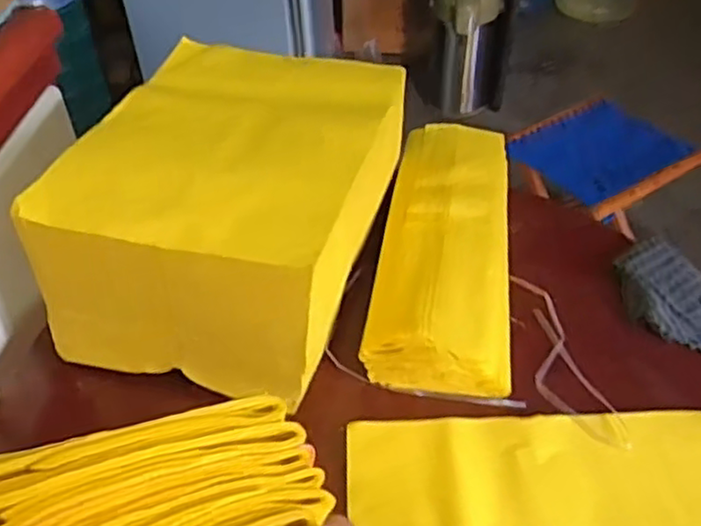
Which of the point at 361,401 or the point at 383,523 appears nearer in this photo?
the point at 383,523

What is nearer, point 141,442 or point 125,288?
point 141,442

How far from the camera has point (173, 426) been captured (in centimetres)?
21.0

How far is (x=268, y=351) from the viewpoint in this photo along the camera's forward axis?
598 mm

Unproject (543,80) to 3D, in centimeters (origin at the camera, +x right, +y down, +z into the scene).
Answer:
(52.9, -50.2, 193.3)

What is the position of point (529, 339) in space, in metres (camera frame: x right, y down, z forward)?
(0.183, 0.079, 0.721)

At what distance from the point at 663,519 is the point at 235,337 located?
387 millimetres

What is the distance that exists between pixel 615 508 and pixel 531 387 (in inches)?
5.08

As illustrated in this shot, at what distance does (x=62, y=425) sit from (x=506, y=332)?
0.448 metres

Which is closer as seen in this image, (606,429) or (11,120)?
(606,429)

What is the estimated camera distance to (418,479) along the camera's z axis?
0.596 m

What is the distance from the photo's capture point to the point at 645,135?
1.272 metres

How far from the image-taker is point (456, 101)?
1.941 metres

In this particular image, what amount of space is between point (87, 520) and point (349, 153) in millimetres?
452

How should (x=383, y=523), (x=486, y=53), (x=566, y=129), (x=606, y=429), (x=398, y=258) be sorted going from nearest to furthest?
(x=383, y=523), (x=606, y=429), (x=398, y=258), (x=566, y=129), (x=486, y=53)

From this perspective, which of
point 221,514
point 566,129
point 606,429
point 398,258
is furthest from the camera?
point 566,129

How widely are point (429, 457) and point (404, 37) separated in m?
1.722

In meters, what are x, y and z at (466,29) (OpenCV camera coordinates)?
(0.293, -0.592, 1.770)

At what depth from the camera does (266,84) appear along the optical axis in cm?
70.4

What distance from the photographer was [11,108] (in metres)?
0.757

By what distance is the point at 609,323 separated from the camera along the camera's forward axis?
28.40 inches

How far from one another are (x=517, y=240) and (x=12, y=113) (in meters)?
0.595

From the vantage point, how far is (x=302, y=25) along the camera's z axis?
53.66 inches
